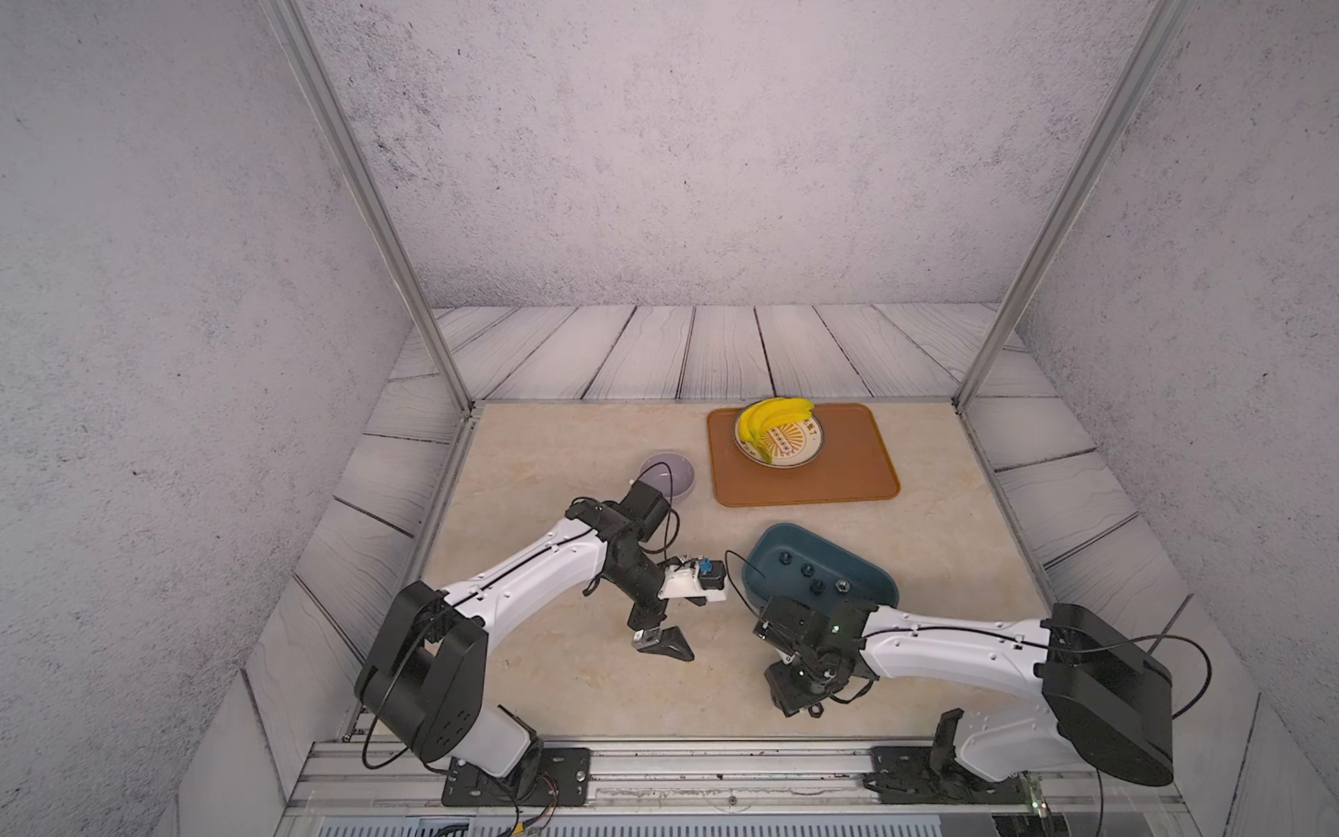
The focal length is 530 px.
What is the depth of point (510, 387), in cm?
124.8
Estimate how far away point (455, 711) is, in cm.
43.8
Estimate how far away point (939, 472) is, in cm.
110.7
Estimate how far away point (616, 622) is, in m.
0.895
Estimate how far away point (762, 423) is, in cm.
111.8
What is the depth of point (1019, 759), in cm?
56.1
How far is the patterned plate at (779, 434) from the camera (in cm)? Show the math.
Edges: (779, 397), (779, 470)
True size ≈ 15.9 cm
Apparent size = 470 - 397 = 73 px
Distance from the camera = focal length · true size / apparent size = 530 · 15.9 / 73 = 115.4 cm
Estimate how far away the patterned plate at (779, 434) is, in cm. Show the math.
Edges: (732, 434), (826, 434)
True size ≈ 20.5 cm
Apparent size = 826 - 732 = 94 px
Distance from the camera = focal length · true size / apparent size = 530 · 20.5 / 94 = 115.6 cm
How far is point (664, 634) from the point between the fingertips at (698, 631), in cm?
9.5
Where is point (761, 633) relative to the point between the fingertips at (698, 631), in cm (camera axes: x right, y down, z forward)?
8.0, -2.7, -8.1
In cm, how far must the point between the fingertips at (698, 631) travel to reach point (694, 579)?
12.9
